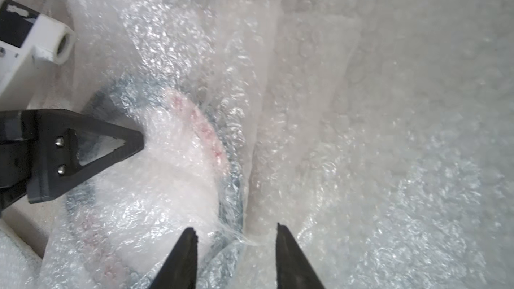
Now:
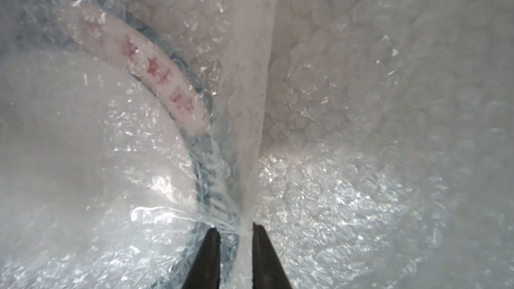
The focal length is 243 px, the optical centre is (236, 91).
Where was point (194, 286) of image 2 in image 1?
on the gripper
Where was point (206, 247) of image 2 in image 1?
on the gripper
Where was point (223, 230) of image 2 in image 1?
[245, 249]
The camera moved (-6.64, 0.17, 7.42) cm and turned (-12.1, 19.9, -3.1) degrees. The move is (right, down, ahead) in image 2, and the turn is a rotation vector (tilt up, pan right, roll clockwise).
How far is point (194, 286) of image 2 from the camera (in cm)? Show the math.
Match in image 1: it moves with the camera, so can't triangulate
Estimated depth ≈ 6.4 cm
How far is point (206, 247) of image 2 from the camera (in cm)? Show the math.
Match in image 1: it moves with the camera, so can't triangulate
Estimated depth ≈ 7.8 cm
